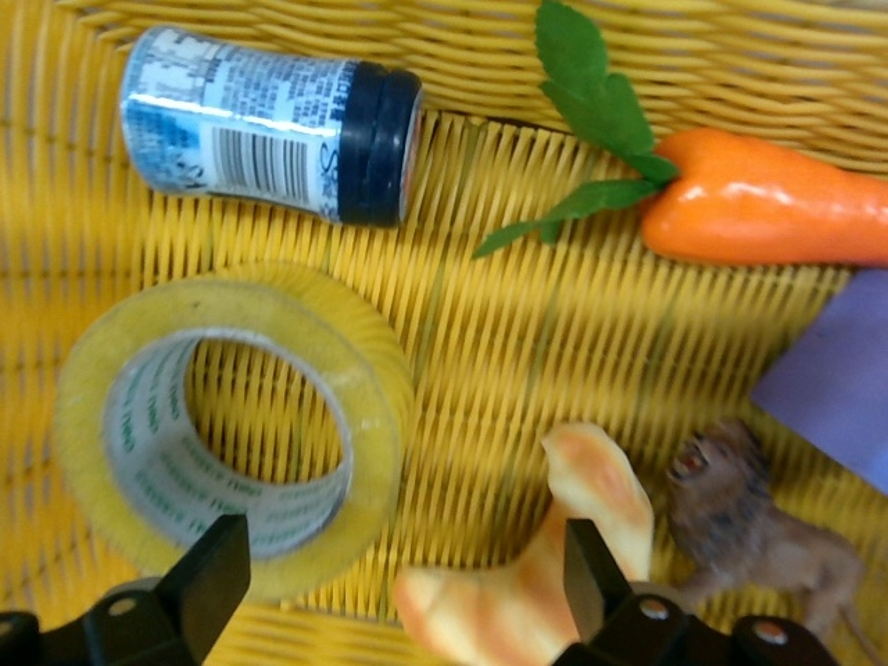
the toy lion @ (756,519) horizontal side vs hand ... right
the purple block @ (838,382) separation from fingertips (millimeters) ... 145
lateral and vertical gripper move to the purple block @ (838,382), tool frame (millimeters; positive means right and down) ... (138, -43)
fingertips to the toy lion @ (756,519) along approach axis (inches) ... 1
